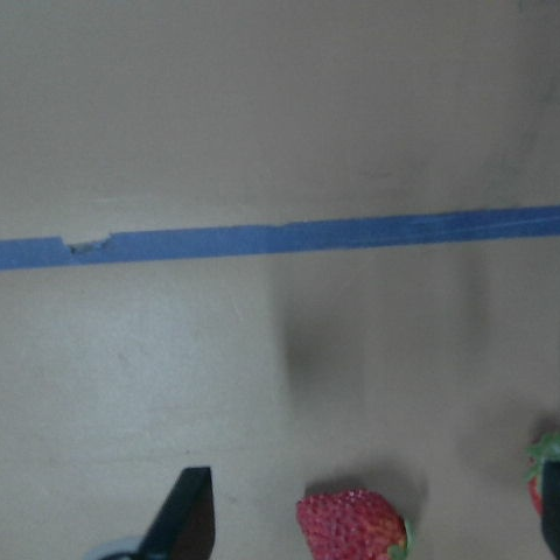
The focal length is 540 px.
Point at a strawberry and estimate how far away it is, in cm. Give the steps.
Pixel: (352, 524)
Opposite edges: (300, 524), (408, 524)
Span in the image = 408 - 300 = 108 px
Actual span ≈ 3.6 cm
Distance from the camera = focal length · actual span / span in the image = 540 · 3.6 / 108 = 18.0 cm
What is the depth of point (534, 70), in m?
0.17
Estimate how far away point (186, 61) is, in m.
0.17
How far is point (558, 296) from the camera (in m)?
0.18
